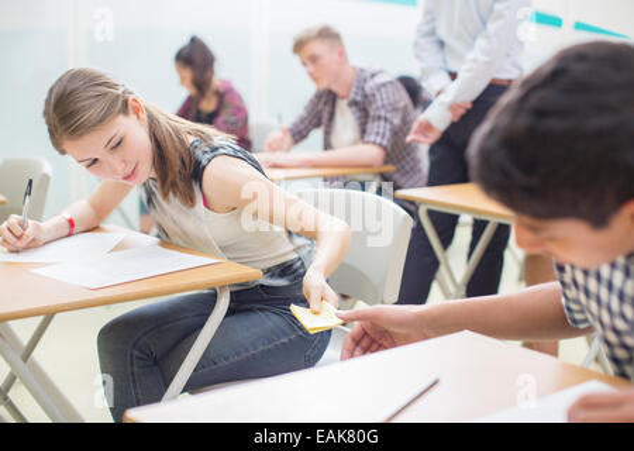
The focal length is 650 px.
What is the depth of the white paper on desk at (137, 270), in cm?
137.6
